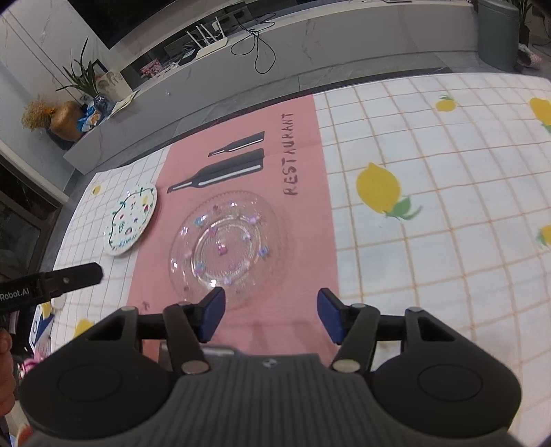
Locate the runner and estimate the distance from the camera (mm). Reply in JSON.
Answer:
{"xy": [310, 241], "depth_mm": 266}

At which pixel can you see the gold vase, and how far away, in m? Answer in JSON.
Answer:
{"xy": [67, 120], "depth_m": 1.405}

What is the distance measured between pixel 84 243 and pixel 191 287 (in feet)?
1.24

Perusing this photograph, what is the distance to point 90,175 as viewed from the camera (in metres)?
1.84

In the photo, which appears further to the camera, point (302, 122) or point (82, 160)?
point (82, 160)

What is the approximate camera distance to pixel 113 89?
54.72 inches

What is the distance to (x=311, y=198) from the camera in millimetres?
290

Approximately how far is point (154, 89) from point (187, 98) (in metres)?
0.22

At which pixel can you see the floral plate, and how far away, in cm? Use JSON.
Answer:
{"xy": [131, 220], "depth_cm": 41.1}

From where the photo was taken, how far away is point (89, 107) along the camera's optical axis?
1.47 metres

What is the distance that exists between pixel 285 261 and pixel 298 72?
1.30 meters

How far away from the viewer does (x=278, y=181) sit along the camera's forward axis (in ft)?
1.06

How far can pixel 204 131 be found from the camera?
45.9 centimetres

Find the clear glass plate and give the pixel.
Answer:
(225, 249)

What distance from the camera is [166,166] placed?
1.476 feet

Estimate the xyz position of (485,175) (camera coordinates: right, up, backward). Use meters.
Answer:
(0.243, 0.064, -0.213)

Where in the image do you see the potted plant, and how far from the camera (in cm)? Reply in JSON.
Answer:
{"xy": [86, 75], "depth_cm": 120.7}

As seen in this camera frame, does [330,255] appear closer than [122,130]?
Yes

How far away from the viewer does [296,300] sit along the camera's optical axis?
24.1 cm

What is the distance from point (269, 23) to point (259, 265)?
1.41 meters

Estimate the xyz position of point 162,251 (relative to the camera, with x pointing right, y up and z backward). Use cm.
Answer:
(-15.7, -2.8, -34.6)
